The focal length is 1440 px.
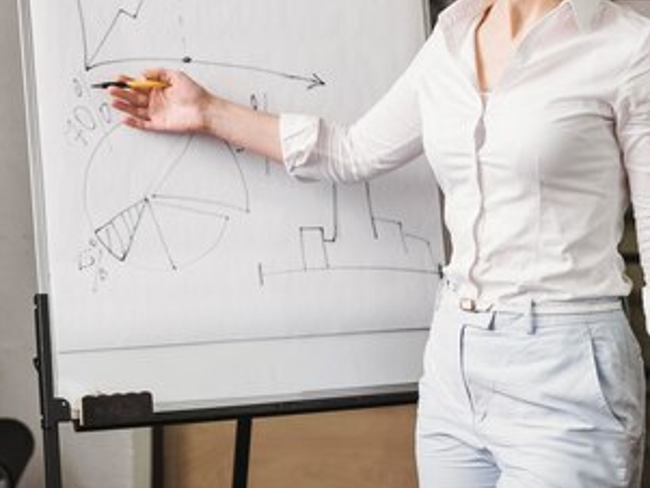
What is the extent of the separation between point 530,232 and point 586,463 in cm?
31

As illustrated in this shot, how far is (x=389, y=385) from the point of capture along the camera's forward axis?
7.54 ft

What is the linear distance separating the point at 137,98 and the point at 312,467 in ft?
4.70

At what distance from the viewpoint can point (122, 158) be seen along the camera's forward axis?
222cm

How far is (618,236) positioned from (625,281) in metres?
0.06

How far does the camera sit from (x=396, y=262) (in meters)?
2.31

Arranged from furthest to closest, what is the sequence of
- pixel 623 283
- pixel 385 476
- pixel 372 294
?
pixel 385 476 → pixel 372 294 → pixel 623 283

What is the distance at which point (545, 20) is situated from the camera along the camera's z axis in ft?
6.33

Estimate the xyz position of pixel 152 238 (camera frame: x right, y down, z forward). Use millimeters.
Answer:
(-265, -8, 2231)

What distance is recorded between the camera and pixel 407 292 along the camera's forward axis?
2315 millimetres

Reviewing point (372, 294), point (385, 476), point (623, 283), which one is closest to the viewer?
point (623, 283)

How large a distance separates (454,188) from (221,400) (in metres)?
0.52

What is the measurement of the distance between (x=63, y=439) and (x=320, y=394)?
3.97 feet

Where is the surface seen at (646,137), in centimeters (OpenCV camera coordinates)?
(43, -14, 188)

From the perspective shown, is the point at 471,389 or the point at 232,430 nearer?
the point at 471,389

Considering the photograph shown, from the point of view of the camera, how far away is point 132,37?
7.33 feet

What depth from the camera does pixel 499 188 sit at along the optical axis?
1926mm

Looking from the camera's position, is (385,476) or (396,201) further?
(385,476)

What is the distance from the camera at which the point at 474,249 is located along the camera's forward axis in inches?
76.9

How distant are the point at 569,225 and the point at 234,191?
0.59m

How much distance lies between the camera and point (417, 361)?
2325 mm

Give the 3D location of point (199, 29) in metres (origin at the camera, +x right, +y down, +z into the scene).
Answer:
(-0.19, -0.33, 2.25)
